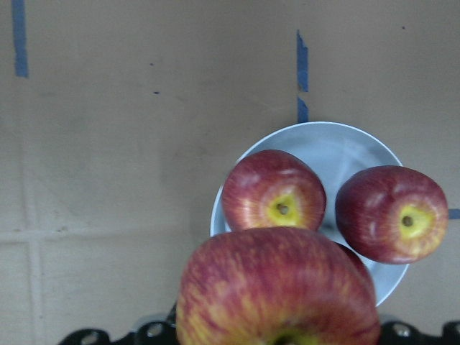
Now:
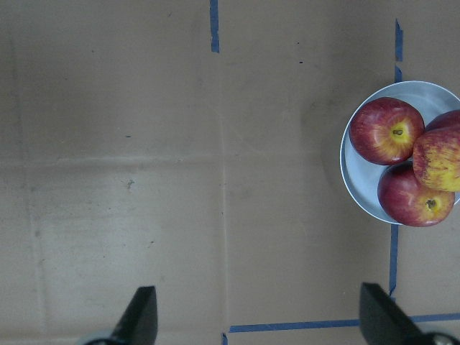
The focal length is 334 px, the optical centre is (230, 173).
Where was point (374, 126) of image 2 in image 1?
[242, 201]
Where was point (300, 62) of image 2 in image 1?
[156, 92]
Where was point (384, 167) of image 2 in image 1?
hidden
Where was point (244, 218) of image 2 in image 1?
[76, 325]
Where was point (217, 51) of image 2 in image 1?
[24, 75]
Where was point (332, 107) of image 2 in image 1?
[205, 158]
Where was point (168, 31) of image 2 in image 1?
out of view
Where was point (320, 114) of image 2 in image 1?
[187, 169]
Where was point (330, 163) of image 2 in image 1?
[206, 240]
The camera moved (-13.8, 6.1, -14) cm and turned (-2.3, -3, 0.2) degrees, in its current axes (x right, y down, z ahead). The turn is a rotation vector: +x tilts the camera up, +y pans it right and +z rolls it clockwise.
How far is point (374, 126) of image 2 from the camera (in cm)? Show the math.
In image 1: (242, 201)
Lens distortion: small
With the camera's turn undone = (242, 201) rotated by (2.3, 3, -0.2) degrees = (260, 188)
Shift in x = 260 - 374 = -114 px
Pixels from centre = 260 - 230 = 30 px
Depth = (focal length · move right - pixels from centre · move ahead) / shift = (334 · (-13.8) - 30 · (-14)) / (-114) = (-4609.2 - (-420)) / (-114) = -4189.2 / (-114) = 36.7 cm
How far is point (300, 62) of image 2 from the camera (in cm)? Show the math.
In image 1: (156, 92)
Lens distortion: small
With the camera's turn undone = (156, 92) rotated by (2.3, 3, -0.2) degrees = (173, 79)
Shift in x = 173 - 300 = -127 px
Pixels from centre = 173 - 230 = -57 px
Depth = (focal length · move right - pixels from centre · move ahead) / shift = (334 · (-13.8) - (-57) · (-14)) / (-127) = (-4609.2 - 798) / (-127) = -5407.2 / (-127) = 42.6 cm
